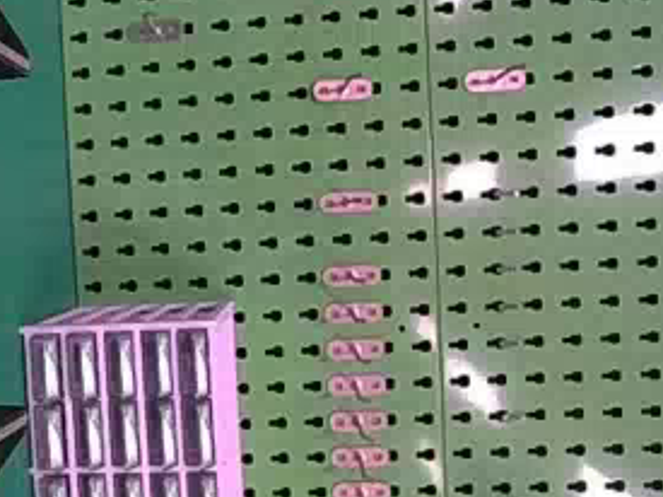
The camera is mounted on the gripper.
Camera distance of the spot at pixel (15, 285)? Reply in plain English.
The spot at pixel (15, 285) lies at roughly 533 millimetres from the camera.
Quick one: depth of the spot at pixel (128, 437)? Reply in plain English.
The range from the camera to the spot at pixel (128, 437) is 549 millimetres.
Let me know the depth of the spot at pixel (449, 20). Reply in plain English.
The scene depth at the spot at pixel (449, 20) is 704 millimetres.
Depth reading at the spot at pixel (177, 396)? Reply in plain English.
From the viewpoint of this photo, the spot at pixel (177, 396) is 549 millimetres away.
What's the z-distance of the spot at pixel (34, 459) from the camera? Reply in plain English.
The camera's distance to the spot at pixel (34, 459) comes out to 544 millimetres.
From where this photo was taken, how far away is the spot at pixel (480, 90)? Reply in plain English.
The spot at pixel (480, 90) sits 709 millimetres from the camera.
